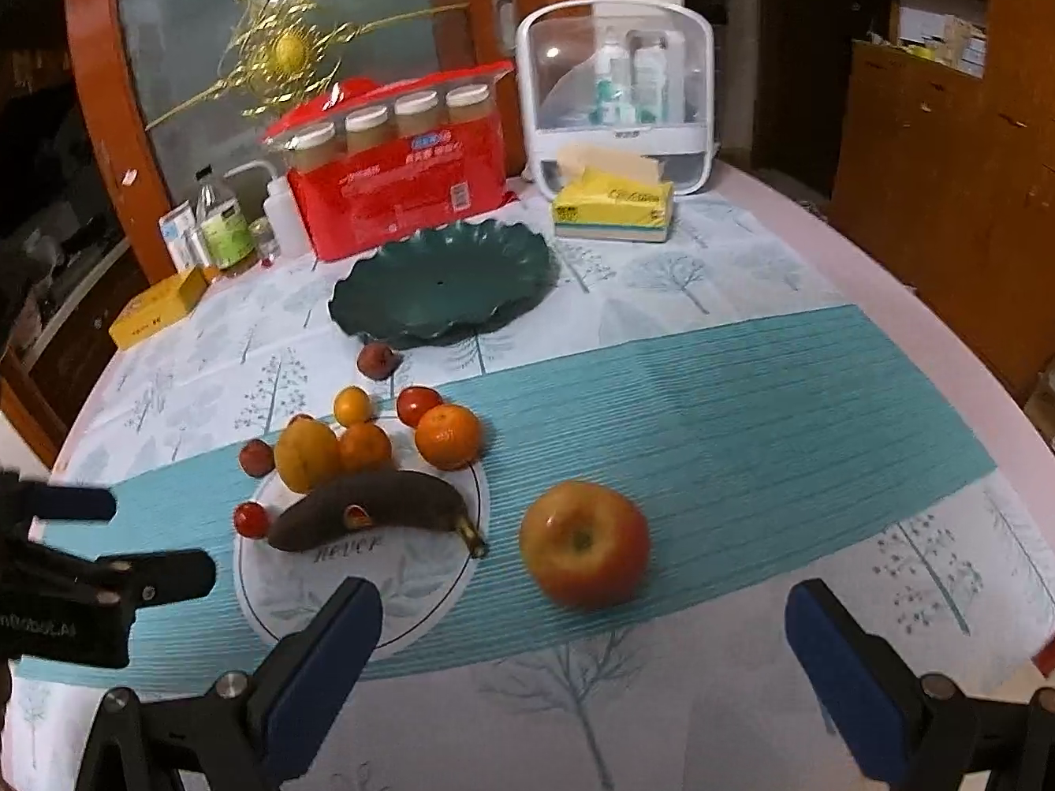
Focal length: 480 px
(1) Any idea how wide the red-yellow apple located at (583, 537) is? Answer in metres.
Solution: Probably around 0.066 metres.
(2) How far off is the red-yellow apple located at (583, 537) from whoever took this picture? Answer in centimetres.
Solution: Looks like 23.2 centimetres.
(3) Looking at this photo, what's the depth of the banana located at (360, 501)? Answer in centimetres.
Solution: 28.1 centimetres.
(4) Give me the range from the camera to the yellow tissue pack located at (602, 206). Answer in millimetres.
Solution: The depth is 510 millimetres.
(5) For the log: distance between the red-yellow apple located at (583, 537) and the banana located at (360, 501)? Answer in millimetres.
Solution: Approximately 150 millimetres.
